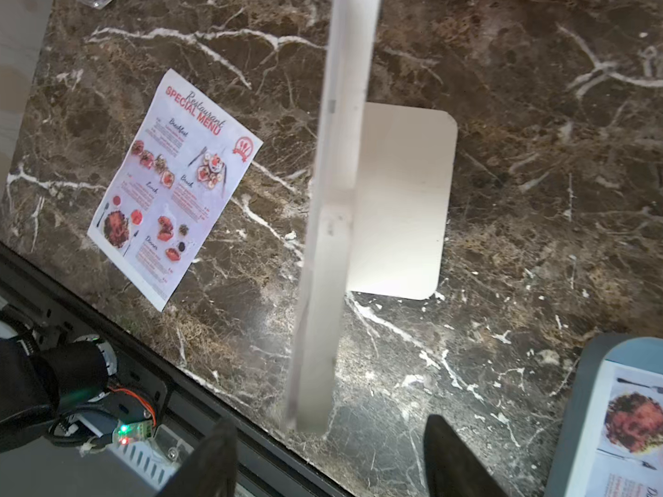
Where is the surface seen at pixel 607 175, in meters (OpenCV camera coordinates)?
(0.206, -0.051, 0.238)

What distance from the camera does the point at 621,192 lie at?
0.772 ft

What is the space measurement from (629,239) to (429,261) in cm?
14.2

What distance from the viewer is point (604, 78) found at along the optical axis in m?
0.239

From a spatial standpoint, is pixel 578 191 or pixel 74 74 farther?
pixel 74 74

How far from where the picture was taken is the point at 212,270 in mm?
332

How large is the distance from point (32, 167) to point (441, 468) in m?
0.549

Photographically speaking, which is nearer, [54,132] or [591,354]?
[591,354]

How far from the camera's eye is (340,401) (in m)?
0.294

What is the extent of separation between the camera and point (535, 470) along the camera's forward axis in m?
0.250

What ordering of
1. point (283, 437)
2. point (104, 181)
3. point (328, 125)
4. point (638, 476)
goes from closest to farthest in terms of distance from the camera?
1. point (328, 125)
2. point (638, 476)
3. point (283, 437)
4. point (104, 181)

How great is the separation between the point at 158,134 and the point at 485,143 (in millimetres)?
331

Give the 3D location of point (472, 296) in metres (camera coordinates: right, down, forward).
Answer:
(0.117, 0.038, 0.263)

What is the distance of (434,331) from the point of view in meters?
0.271

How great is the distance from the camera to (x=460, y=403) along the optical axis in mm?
265

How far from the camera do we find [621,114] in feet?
0.773

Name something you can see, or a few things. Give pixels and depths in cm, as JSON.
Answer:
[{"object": "tray", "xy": [574, 412], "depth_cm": 23.2}]

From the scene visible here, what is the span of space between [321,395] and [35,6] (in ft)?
2.098
